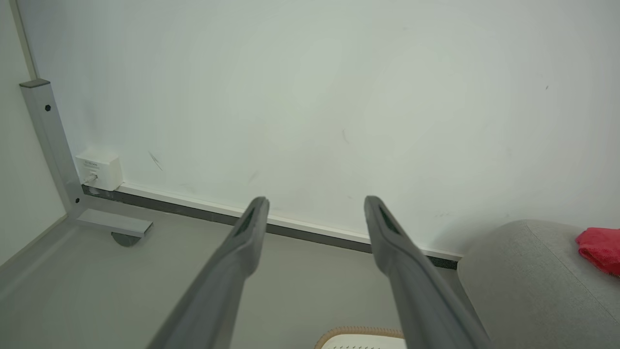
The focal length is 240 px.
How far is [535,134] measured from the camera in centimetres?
55.9

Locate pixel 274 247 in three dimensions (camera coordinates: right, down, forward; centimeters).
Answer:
(-10.6, 19.3, 72.1)

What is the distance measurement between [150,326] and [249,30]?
2.085ft

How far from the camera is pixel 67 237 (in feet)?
1.879

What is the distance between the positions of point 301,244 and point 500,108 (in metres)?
0.637

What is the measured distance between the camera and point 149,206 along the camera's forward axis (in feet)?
2.326

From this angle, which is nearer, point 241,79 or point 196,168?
point 241,79

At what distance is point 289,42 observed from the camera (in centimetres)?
48.0

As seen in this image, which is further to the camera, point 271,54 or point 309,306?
point 309,306

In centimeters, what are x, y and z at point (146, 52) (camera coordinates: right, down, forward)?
(-35.5, -28.9, 49.7)

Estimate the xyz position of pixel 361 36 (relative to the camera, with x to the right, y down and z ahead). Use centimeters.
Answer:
(10.5, -30.0, 46.9)

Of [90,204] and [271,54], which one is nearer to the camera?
[271,54]

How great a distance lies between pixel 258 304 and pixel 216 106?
0.485 metres

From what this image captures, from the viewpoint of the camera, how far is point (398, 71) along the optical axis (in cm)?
50.1

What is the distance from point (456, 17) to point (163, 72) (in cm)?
62.3

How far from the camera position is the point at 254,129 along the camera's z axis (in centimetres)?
58.2

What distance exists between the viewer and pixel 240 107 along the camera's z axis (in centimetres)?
55.4

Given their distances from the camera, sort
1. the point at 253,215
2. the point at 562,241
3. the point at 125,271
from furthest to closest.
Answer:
the point at 125,271, the point at 562,241, the point at 253,215

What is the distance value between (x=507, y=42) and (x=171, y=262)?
0.917 m

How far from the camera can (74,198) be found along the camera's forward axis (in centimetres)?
52.7

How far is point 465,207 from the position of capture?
68.8 cm

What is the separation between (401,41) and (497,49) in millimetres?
203

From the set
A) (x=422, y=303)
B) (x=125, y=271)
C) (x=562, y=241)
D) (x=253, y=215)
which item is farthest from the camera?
(x=125, y=271)
